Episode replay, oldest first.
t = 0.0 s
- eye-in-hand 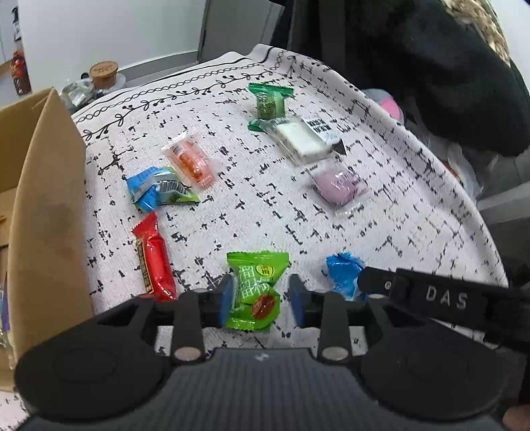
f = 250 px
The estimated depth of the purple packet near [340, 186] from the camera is 21.9 cm.
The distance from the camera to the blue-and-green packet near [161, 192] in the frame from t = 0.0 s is 18.2 cm.
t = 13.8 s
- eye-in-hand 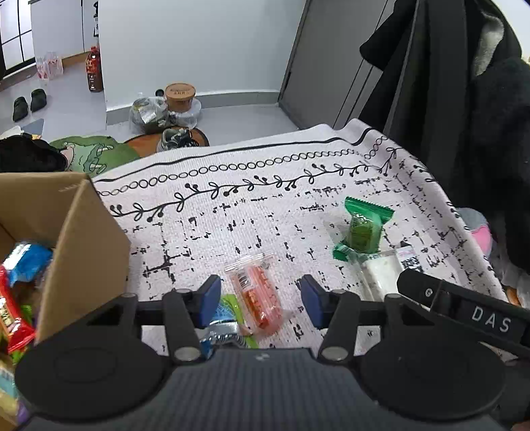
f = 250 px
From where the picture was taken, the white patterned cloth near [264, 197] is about 24.3 cm away.
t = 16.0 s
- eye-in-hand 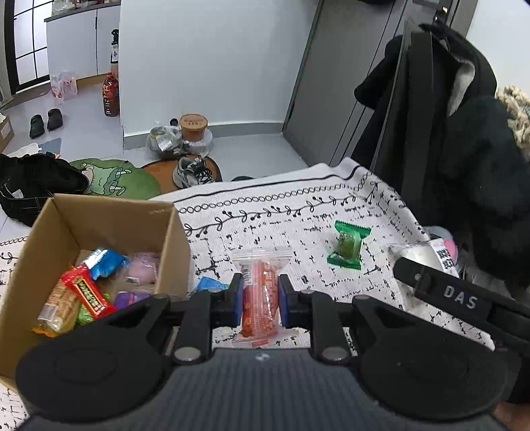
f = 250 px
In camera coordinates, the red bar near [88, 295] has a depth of 18.6 cm.
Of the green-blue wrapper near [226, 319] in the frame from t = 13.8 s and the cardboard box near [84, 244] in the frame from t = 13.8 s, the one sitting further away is the green-blue wrapper.
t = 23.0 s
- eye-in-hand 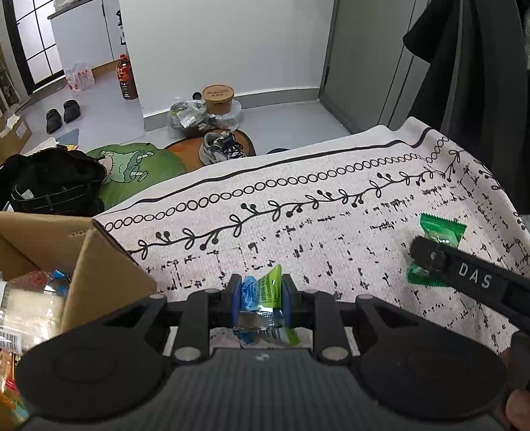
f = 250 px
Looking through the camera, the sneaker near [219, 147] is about 79.6 cm away.
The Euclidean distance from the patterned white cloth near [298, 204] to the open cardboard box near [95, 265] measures 16.5 cm.
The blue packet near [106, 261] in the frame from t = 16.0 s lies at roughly 23.1 cm from the camera.
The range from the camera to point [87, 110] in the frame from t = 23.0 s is 121.6 cm.
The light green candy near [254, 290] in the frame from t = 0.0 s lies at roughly 15.3 cm from the camera.
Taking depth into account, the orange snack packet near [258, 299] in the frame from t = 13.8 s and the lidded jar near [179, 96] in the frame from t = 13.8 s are 99.4 cm apart.
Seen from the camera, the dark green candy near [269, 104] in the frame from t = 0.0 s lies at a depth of 25.6 cm.
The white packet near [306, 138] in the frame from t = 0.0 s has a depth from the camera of 25.2 cm.
